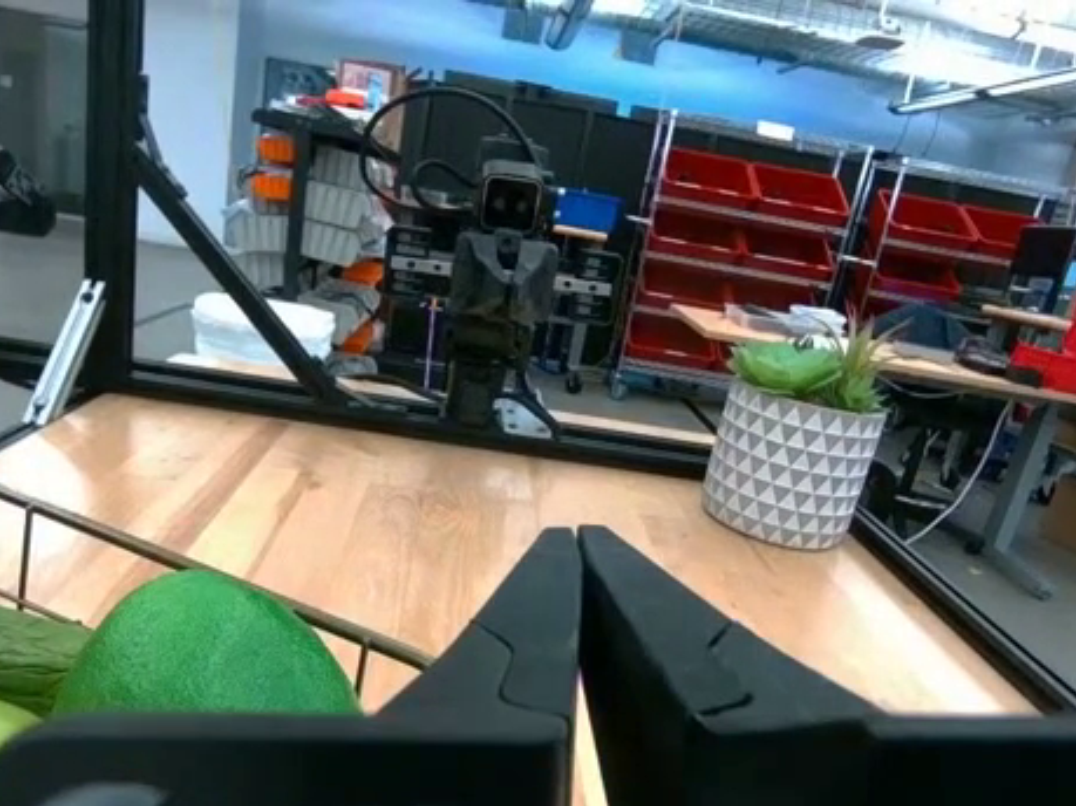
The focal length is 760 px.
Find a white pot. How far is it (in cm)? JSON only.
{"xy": [793, 448], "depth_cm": 61.9}
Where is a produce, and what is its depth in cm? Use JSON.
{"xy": [200, 645], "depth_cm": 16.6}
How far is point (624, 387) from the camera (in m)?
4.455
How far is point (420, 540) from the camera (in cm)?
54.6
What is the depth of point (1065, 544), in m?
3.197
